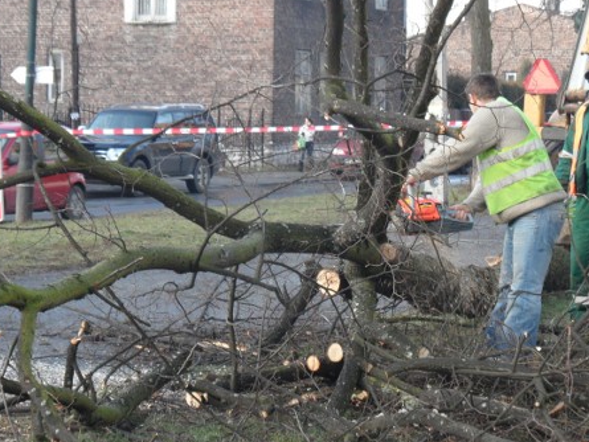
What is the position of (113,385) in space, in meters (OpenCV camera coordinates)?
(-0.91, 0.82, 6.37)

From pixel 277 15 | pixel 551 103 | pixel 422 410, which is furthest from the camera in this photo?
pixel 277 15

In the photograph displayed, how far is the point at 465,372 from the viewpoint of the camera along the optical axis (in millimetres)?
5679

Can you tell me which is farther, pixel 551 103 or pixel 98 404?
pixel 551 103

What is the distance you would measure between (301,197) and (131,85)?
25399 mm

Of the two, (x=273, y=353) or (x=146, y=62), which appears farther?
(x=146, y=62)

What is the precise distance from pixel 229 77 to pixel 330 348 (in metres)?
31.8

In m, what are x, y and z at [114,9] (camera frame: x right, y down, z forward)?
(-5.53, -6.48, 38.98)

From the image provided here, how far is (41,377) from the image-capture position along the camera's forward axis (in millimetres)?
7099

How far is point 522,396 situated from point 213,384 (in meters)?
1.45

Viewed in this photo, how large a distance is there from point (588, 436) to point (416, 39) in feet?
9.92

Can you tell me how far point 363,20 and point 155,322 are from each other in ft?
7.22

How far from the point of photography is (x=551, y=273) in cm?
1024

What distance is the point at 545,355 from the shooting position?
5572 mm

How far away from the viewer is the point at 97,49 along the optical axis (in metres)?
39.4

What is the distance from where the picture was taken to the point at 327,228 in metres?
7.07

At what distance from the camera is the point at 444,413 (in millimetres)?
5481

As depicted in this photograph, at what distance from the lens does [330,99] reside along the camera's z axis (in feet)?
22.5

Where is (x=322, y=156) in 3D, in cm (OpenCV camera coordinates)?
(15, -35, 702)

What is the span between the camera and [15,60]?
133 ft

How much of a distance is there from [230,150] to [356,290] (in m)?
1.04

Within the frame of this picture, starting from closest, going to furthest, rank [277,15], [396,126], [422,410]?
[422,410] → [396,126] → [277,15]
